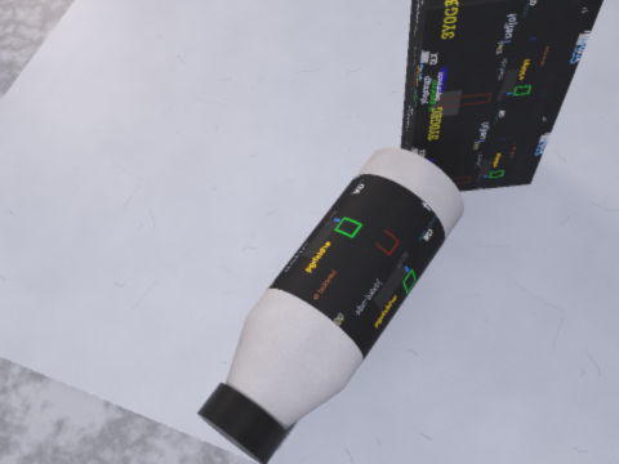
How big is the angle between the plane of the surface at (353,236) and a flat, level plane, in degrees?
4
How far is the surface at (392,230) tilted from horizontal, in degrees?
22
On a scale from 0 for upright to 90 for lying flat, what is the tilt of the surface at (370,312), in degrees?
37
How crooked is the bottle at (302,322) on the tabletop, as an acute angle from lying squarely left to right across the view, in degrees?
55
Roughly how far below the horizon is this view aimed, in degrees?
61
